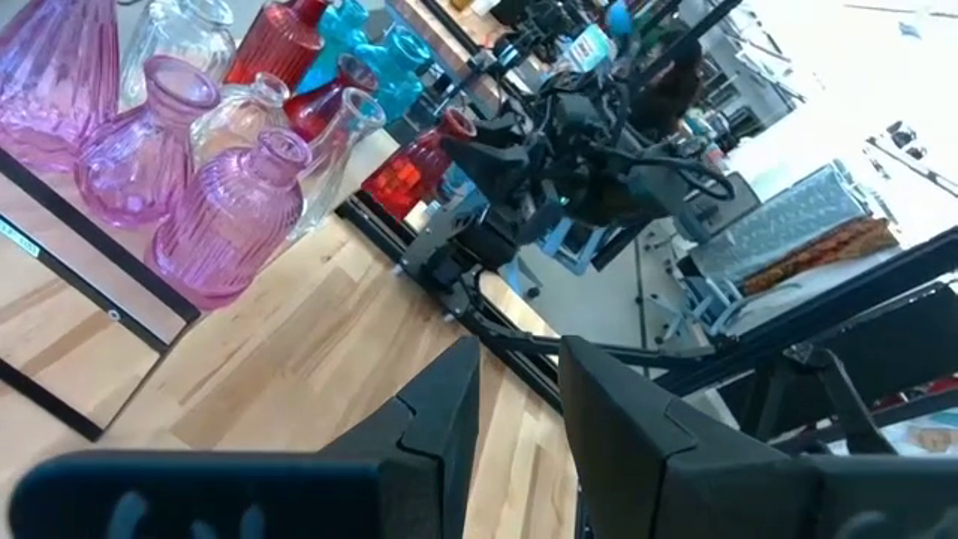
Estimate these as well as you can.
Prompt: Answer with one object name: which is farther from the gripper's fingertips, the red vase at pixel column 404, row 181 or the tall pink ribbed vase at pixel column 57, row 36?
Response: The red vase.

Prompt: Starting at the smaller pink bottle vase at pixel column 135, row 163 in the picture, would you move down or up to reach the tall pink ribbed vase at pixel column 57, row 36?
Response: Up.

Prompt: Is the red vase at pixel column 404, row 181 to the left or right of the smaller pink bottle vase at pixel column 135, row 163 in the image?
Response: Right.

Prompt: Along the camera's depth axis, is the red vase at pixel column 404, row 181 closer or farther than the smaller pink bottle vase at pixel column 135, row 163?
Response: Farther.

